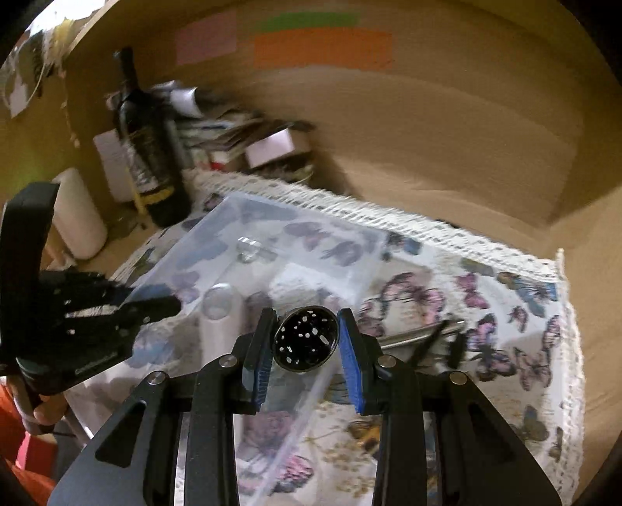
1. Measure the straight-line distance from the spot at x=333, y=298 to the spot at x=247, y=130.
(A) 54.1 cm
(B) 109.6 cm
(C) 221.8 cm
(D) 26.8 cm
D
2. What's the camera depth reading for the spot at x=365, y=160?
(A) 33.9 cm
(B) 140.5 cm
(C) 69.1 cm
A
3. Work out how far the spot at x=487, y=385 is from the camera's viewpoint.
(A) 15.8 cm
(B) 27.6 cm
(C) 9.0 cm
A
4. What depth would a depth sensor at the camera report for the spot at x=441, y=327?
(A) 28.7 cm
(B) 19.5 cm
B
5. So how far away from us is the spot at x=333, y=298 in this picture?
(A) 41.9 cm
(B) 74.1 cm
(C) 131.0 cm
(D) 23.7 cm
D
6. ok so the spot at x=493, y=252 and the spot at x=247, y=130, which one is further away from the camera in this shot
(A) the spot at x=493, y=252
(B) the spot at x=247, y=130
B
